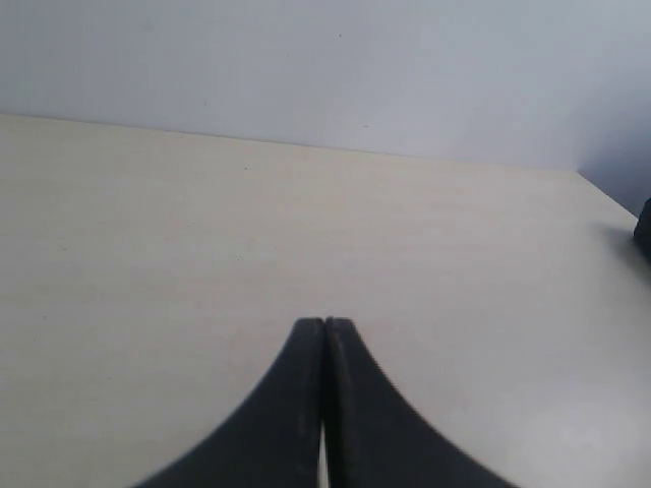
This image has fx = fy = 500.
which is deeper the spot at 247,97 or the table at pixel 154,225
Farther: the spot at 247,97
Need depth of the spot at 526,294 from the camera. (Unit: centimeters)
Its depth is about 60.0 centimeters.
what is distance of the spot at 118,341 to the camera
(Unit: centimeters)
37.0 centimeters, roughly.
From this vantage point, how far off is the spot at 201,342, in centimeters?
Approximately 39.2 centimeters.
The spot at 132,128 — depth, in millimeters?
616 millimeters, roughly.
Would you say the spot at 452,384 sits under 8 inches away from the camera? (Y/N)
N
